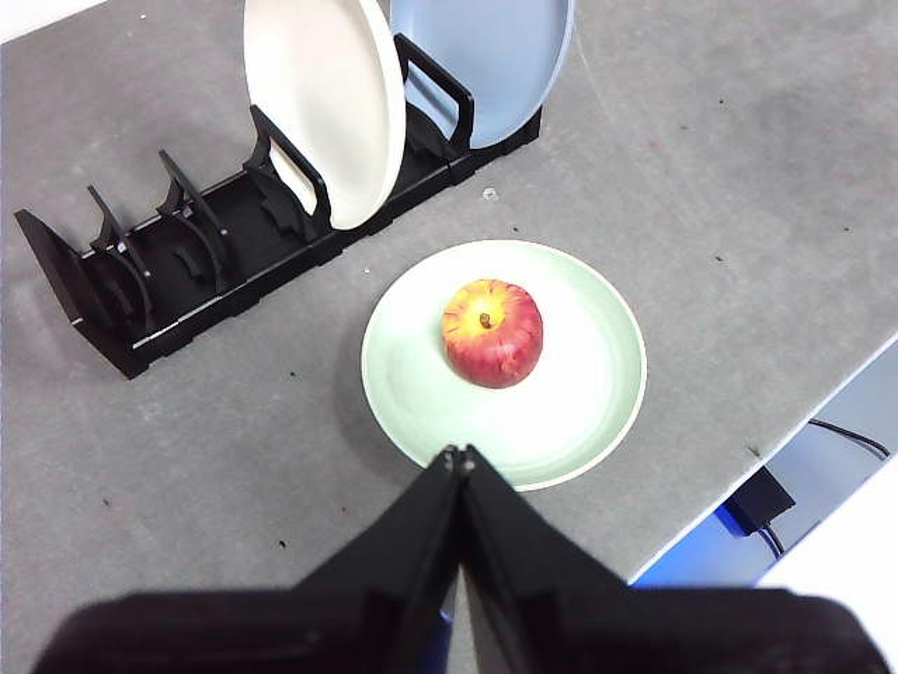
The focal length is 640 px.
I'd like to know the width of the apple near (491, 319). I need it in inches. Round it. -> 3 inches
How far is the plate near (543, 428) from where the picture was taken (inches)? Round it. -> 17 inches
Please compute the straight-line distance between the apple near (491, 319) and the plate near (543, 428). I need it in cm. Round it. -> 9 centimetres
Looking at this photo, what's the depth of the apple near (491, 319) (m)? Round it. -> 0.42 metres
